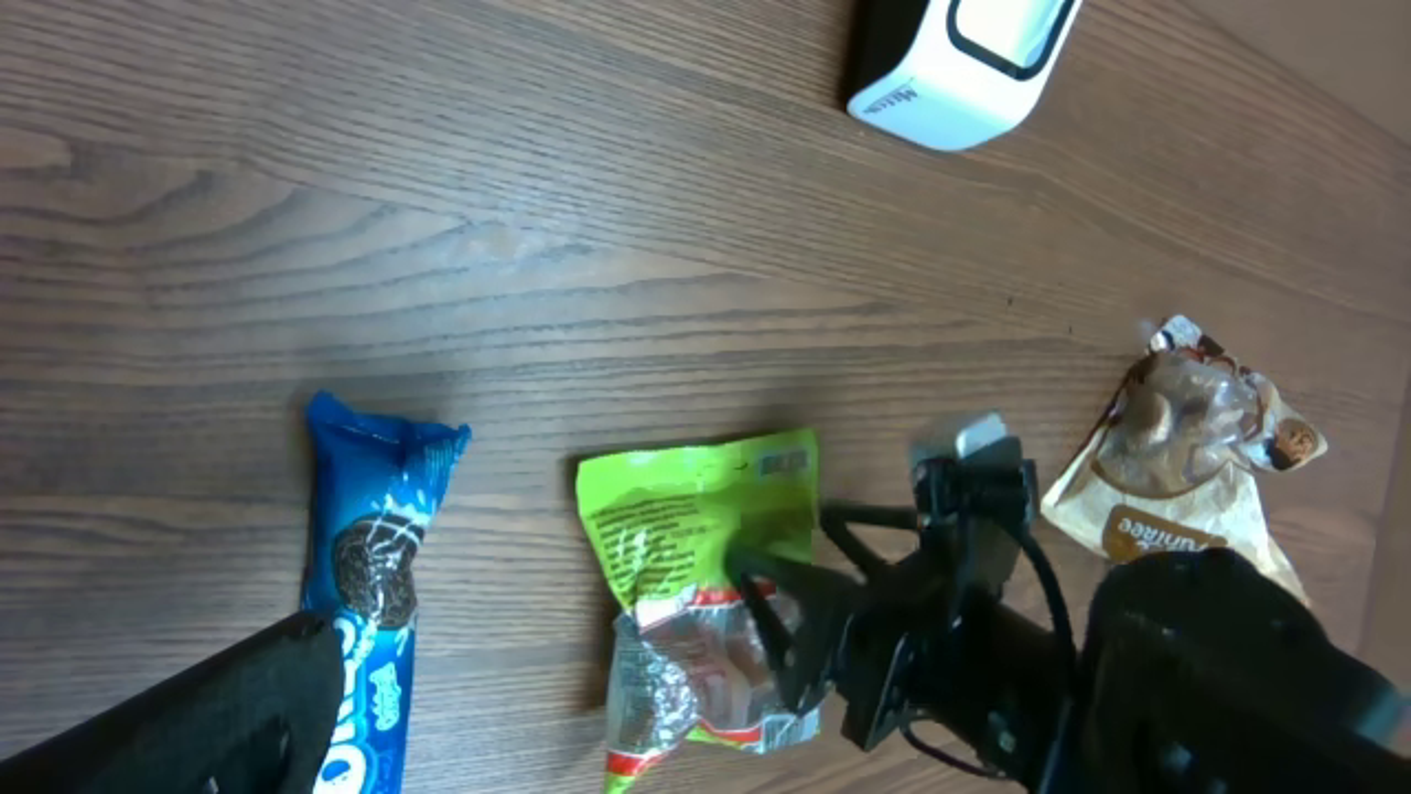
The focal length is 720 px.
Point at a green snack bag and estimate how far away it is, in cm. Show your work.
Location: (677, 499)
Opposite edges: (695, 449), (723, 743)
Apparent span = √((723 − 695)² + (743 − 449)²) = 295 px
Physical span ≈ 14.5 cm
Distance from the camera = focal length × physical span ÷ apparent span = 720 × 14.5 ÷ 295 = 35.4 cm
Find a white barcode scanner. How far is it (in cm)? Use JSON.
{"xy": [953, 56], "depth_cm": 34.0}
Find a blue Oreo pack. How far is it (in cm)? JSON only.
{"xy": [389, 455], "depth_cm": 27.3}
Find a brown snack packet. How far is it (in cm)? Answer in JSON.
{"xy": [1154, 492], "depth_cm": 48.5}
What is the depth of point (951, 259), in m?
0.441
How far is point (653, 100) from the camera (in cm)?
33.8
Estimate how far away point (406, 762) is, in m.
0.316
